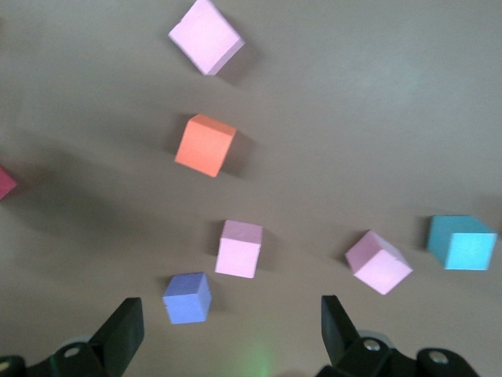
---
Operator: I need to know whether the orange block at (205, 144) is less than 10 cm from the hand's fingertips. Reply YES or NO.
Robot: NO
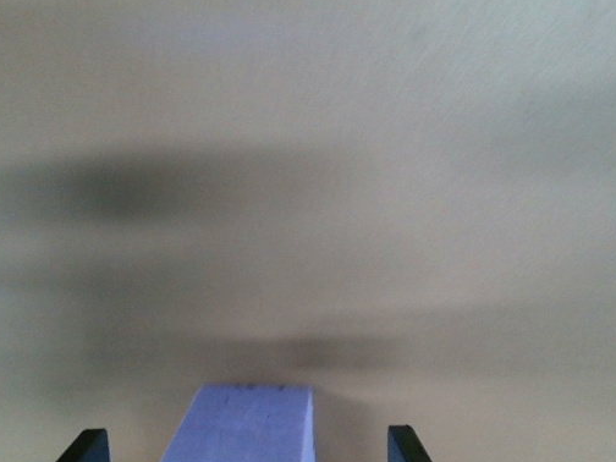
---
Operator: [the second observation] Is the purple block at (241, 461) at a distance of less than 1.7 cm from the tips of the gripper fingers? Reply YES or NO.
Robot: NO
